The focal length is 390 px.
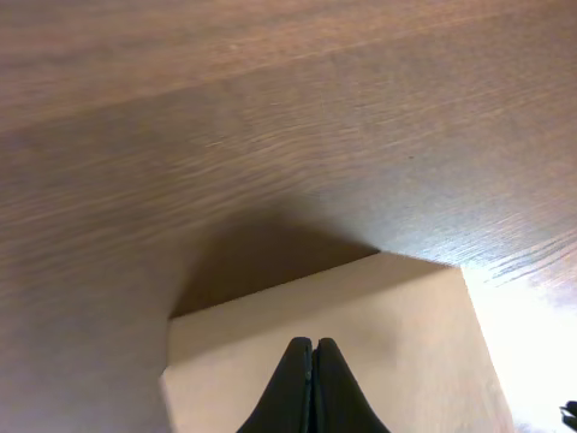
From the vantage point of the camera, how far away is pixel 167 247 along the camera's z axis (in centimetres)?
30.3

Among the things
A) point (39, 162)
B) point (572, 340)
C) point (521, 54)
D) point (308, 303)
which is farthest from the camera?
point (572, 340)

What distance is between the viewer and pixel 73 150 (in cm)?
28.5

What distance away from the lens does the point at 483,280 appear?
0.384 m

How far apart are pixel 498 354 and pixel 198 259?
322mm

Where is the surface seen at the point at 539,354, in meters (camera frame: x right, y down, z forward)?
(0.278, 0.153, 0.408)

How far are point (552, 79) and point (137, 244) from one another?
450 millimetres

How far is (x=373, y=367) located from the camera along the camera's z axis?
238 mm

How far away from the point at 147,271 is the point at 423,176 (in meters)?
0.254

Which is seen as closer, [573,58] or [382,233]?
[382,233]

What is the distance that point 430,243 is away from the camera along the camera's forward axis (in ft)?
1.201

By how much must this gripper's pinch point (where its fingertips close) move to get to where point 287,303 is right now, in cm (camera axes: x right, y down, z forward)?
(-0.7, 2.6, 17.4)

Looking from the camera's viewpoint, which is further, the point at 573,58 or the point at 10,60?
the point at 573,58

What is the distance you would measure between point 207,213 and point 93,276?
9.1 cm

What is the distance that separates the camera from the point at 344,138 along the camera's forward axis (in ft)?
1.114

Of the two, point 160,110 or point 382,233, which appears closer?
point 160,110

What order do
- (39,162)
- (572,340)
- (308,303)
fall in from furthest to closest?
(572,340)
(39,162)
(308,303)

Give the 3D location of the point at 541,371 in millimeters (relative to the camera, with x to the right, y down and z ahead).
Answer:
(283, 173, 410)

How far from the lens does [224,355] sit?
0.216m

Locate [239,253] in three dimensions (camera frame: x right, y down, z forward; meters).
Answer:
(-0.038, 0.029, 0.317)

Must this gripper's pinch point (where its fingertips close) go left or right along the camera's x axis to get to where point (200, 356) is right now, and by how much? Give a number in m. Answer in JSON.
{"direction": "left", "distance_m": 0.055}

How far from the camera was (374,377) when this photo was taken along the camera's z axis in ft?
0.783

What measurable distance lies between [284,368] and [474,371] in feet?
0.775

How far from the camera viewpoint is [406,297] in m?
0.244

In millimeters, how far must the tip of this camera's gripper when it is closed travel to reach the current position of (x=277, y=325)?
139

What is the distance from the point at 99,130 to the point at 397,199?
0.815ft

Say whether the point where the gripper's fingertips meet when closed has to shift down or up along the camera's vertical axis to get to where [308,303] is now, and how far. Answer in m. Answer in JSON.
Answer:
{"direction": "down", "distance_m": 0.023}
